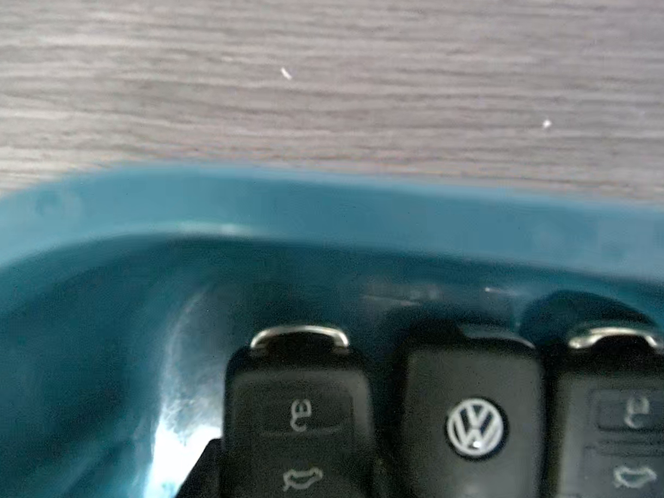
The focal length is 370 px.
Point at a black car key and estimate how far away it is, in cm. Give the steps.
Position in the image: (298, 411)
Edge pixels: (224, 448), (373, 448)
Size in pixels = 373 − 224 = 149 px
True size ≈ 3.1 cm
Depth = focal length × true size ÷ size in pixels = 370 × 3.1 ÷ 149 = 7.7 cm
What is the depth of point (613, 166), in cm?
9.0
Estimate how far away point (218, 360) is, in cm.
10.1
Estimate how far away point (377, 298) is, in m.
0.097
